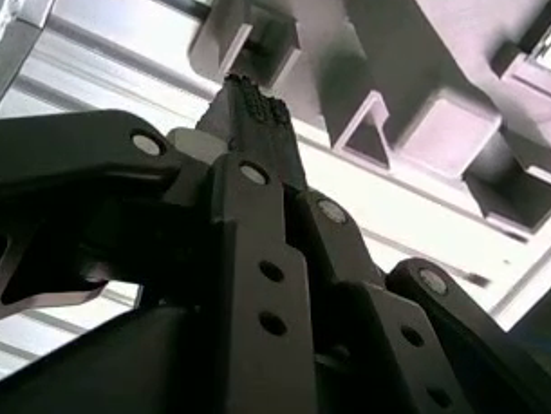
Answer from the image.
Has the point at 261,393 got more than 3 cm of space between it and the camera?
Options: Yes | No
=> Yes
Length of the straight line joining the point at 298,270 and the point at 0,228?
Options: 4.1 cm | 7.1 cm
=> 4.1 cm
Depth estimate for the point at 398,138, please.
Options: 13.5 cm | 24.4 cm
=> 24.4 cm
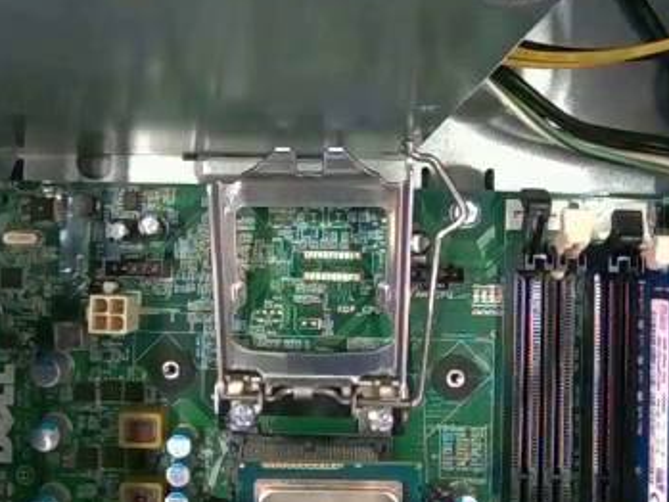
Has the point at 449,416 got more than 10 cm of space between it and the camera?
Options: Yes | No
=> Yes
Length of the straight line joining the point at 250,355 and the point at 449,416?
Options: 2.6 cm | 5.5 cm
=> 5.5 cm
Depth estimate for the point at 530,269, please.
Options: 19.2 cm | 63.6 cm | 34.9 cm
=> 19.2 cm
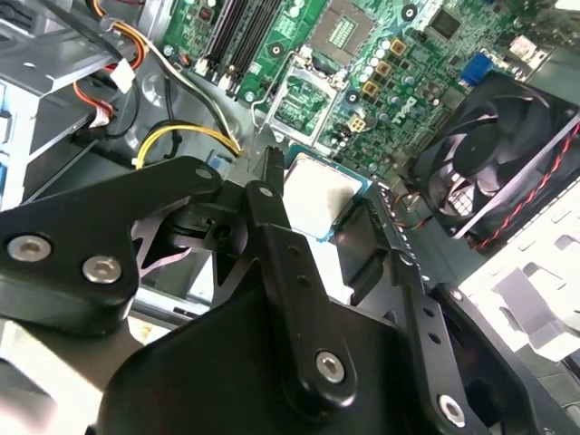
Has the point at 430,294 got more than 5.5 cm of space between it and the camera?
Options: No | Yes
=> Yes
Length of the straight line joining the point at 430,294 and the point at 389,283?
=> 1.7 cm
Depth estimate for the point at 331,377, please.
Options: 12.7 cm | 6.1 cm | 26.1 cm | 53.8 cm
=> 6.1 cm
